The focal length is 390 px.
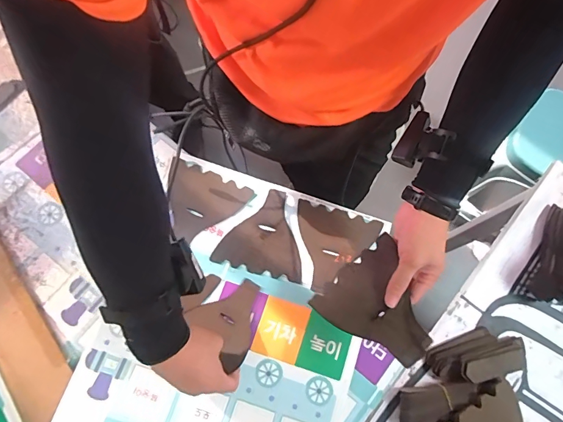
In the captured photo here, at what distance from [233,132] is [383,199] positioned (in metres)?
0.426

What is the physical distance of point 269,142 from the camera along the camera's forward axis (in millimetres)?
556

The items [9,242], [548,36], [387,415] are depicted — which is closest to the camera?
[548,36]

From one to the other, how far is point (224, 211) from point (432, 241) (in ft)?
1.148

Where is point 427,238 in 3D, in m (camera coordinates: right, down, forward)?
(0.178, 0.033, 0.463)

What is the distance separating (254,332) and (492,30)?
1.686 ft

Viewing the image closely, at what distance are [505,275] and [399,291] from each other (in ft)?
0.879

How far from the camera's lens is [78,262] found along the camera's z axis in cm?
66.3

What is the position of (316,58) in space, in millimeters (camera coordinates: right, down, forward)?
(38, -159, 408)

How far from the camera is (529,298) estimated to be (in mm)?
619

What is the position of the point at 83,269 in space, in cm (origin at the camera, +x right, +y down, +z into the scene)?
(-32.2, 9.6, 66.3)

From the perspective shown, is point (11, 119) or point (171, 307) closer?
point (171, 307)

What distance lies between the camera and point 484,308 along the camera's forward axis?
611mm

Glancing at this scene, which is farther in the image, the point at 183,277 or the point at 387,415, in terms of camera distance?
the point at 387,415

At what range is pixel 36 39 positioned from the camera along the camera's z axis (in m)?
0.284

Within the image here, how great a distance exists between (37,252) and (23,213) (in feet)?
0.242

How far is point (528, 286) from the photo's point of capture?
62.5 cm

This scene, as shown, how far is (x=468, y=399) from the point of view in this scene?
0.541 m

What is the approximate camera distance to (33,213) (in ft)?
2.247

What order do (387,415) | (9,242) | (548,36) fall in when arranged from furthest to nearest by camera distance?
(9,242), (387,415), (548,36)

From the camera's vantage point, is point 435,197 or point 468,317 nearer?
point 435,197

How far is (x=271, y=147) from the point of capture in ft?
1.821

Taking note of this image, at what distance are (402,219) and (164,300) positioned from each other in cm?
30.5
